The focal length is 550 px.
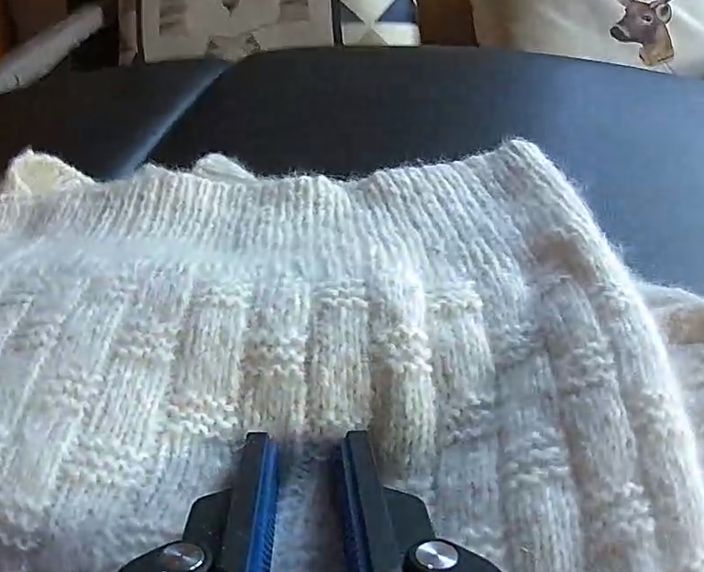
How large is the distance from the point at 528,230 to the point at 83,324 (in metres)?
0.15

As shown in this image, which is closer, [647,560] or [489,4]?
[647,560]

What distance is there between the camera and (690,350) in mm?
147

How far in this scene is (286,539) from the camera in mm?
108

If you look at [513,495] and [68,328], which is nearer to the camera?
[513,495]

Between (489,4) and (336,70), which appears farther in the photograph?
(489,4)

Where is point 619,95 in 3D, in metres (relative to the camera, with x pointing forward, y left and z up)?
(0.345, -0.195, 0.137)

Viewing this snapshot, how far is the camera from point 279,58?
42.6 cm

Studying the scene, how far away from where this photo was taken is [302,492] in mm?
117

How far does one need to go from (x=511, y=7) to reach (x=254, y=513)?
77.3 cm

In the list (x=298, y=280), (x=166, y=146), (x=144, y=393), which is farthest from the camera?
(x=166, y=146)

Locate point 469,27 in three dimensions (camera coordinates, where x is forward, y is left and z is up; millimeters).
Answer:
(793, -195, 412)

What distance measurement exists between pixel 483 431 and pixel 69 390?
0.11 meters

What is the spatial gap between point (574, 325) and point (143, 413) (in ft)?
0.38

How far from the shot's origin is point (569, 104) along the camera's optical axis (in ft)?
1.09

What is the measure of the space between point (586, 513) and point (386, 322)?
0.239 ft

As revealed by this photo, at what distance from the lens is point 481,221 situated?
0.625 ft

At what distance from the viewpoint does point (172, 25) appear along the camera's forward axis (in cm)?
77.9

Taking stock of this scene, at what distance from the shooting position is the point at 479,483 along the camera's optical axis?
0.382 feet

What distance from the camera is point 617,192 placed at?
25.6 centimetres

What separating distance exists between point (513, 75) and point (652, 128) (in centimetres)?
11.2

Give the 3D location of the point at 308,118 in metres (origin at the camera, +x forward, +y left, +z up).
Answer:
(0.335, 0.026, 0.106)

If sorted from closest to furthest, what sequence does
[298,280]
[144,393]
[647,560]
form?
[647,560], [144,393], [298,280]
